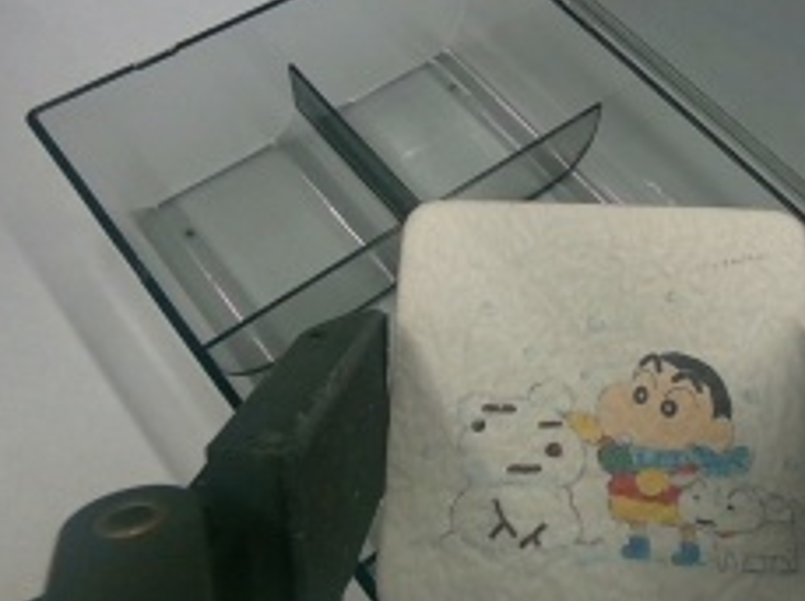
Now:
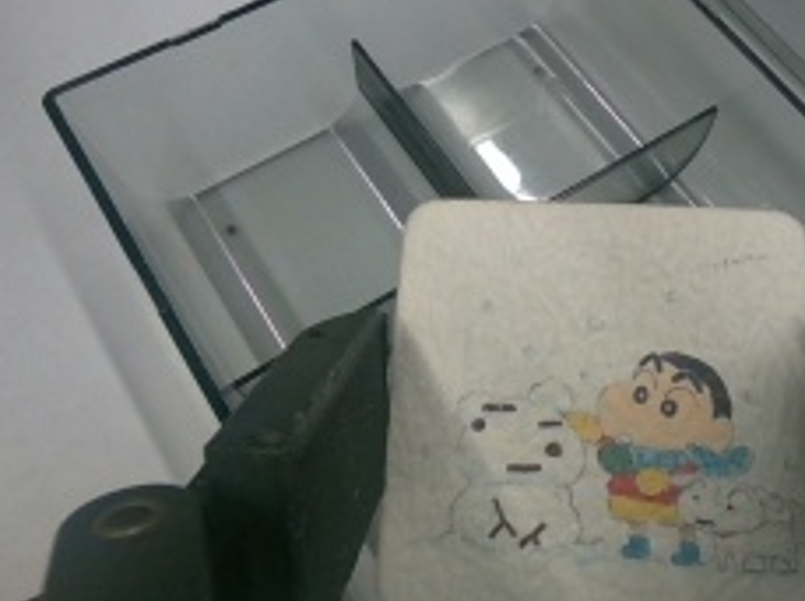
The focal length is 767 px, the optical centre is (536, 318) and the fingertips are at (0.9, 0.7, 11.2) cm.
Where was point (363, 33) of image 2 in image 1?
[298, 58]
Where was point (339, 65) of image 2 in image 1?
[277, 87]
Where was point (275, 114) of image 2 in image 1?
[224, 132]
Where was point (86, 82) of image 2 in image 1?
[62, 102]
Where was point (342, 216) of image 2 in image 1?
[291, 219]
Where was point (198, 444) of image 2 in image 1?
[194, 443]
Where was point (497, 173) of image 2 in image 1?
[425, 175]
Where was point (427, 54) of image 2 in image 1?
[352, 77]
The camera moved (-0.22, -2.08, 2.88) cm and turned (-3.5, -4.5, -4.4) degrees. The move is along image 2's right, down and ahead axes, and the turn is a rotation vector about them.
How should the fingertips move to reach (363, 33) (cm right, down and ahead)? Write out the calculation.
In image 1: (298, 58)
Lens distortion: small
Without the rotation = (298, 58) rotated by (3.5, 4.5, 4.4) degrees = (380, -5)
Shift in y = -5 - 33 = -38 px
Pixels from centre = -5 - 318 = -323 px
Depth = (focal length * move down - pixels from centre * move ahead) / shift = (767 * (-2.08) - (-323) * 2.88) / (-38) = (-1595.36 - (-930.24)) / (-38) = -665.12 / (-38) = 17.5 cm
Right of the camera = (x - centre x) * depth / focal length = (363 - 536) * 17.5 / 767 = -3.9 cm
Down from the camera = (y - centre y) * depth / focal length = (33 - 318) * 17.5 / 767 = -6.5 cm
From the fingertips = (right, down, depth) - fingertips = (-3.9, -6.5, 17.5) - (0.9, 0.7, 11.2) = (-4.8, -7.2, 6.3) cm
Between the fingers? no
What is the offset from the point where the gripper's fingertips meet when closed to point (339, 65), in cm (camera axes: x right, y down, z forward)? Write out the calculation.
In image 1: (277, 87)
Lens distortion: small
Without the rotation = (277, 87) rotated by (3.5, 4.5, 4.4) degrees = (358, 24)
Shift in y = 24 - 65 = -41 px
Pixels from centre = 24 - 318 = -294 px
Depth = (focal length * move down - pixels from centre * move ahead) / shift = (767 * (-2.08) - (-294) * 2.88) / (-41) = (-1595.36 - (-846.72)) / (-41) = -748.64 / (-41) = 18.3 cm
Right of the camera = (x - centre x) * depth / focal length = (339 - 536) * 18.3 / 767 = -4.7 cm
Down from the camera = (y - centre y) * depth / focal length = (65 - 318) * 18.3 / 767 = -6.0 cm
From the fingertips = (right, down, depth) - fingertips = (-4.7, -6.0, 18.3) - (0.9, 0.7, 11.2) = (-5.6, -6.7, 7.1) cm
Between the fingers? no
